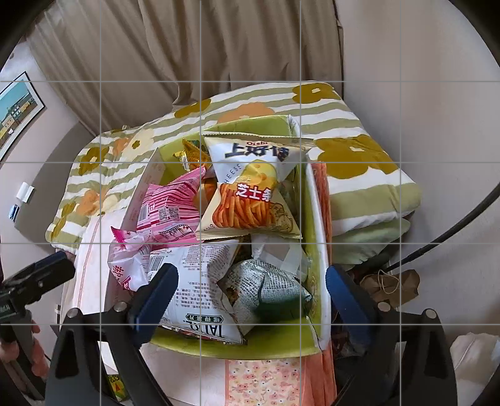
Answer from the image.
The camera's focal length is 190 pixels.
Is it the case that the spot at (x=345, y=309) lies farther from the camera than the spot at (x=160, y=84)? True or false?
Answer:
False
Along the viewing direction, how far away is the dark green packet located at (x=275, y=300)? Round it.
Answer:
18 cm
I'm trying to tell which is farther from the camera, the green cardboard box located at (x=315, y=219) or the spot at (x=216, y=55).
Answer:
The spot at (x=216, y=55)
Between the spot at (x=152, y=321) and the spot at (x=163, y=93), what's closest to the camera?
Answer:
The spot at (x=152, y=321)
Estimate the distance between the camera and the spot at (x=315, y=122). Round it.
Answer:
70 cm
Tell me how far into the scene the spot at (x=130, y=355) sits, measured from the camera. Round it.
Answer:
4 cm
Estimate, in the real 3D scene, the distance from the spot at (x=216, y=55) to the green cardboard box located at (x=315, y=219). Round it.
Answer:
133 cm
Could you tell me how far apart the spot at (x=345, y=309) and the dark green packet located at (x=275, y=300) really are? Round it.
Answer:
11 cm
